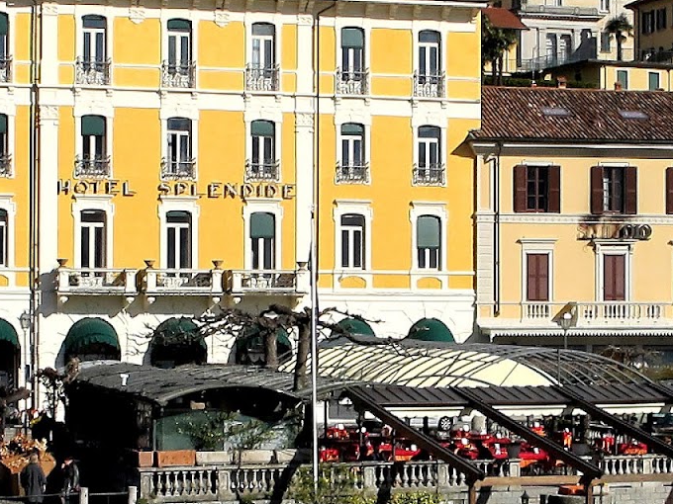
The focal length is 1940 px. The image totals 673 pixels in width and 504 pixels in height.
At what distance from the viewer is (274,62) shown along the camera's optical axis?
5853 cm

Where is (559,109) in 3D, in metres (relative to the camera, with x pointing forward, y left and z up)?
(63.03, -7.24, 4.64)

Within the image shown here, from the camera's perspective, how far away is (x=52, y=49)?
185ft

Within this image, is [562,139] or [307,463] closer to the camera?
[307,463]

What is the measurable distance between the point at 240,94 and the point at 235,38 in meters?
1.70

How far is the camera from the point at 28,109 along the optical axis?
5628 cm

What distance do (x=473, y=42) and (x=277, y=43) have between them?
6.29 metres

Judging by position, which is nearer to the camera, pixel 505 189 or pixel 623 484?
pixel 623 484

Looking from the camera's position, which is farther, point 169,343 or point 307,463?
point 169,343

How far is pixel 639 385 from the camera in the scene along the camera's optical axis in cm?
4012

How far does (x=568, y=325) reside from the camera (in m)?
59.1

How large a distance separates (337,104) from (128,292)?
28.7ft

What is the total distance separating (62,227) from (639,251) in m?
18.3

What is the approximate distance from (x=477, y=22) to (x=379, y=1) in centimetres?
382

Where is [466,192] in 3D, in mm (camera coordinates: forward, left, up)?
(59982, -4018, 1849)

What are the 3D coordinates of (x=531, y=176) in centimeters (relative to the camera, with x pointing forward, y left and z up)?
(6063, -610, 236)

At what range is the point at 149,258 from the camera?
57.1 meters

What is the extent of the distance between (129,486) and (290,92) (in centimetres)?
2394

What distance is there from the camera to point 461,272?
59.7 m

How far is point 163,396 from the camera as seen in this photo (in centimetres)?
3677

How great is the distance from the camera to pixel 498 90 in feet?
209
